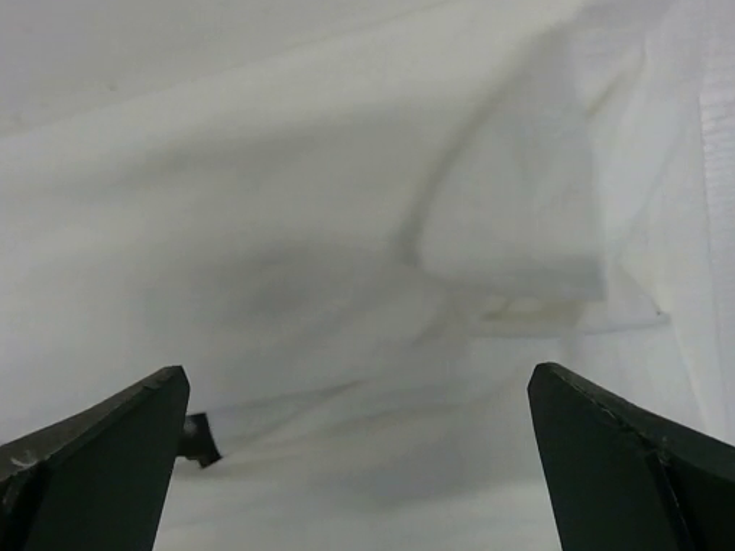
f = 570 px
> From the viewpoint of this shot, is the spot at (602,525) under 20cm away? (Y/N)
Y.
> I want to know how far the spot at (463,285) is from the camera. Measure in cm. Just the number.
21.1
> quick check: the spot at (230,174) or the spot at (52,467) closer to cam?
spot at (52,467)
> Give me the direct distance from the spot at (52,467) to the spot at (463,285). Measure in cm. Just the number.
15.4
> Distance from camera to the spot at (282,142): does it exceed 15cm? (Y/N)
Y.
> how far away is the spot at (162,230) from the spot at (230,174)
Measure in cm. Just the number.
3.6
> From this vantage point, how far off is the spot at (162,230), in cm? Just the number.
22.4
